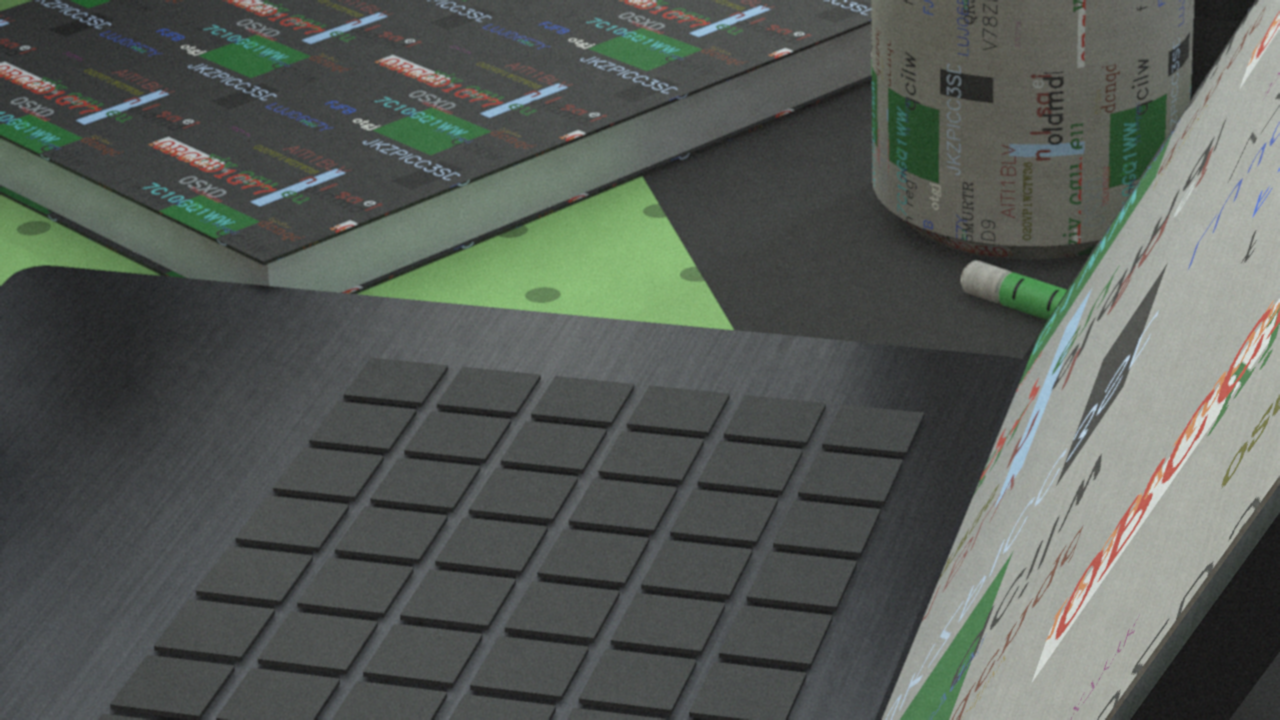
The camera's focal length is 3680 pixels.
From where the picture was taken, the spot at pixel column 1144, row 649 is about 15in away.
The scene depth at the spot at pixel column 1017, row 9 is 30in.
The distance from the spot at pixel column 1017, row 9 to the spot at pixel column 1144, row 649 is 15in.
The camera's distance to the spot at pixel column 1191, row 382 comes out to 18in.
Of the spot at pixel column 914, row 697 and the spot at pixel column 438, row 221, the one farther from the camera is the spot at pixel column 438, row 221.
